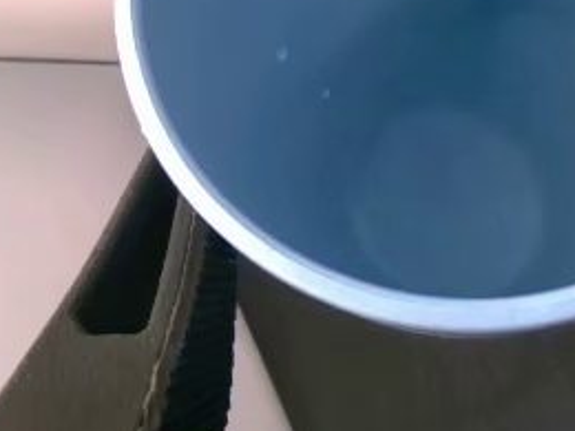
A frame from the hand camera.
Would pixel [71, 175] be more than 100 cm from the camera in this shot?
No.
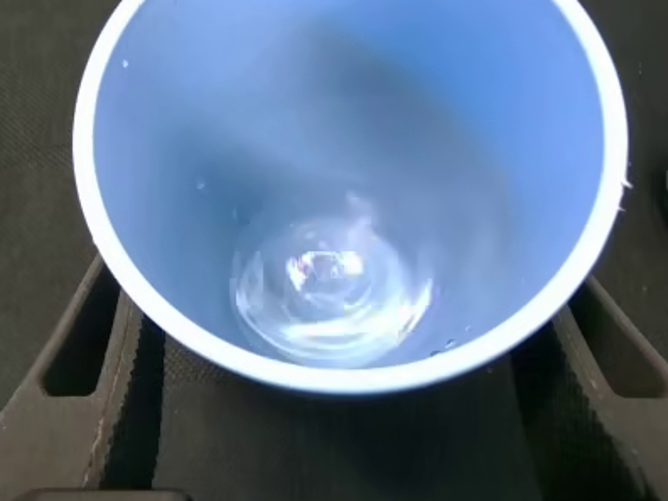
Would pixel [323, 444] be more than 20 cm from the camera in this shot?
No.
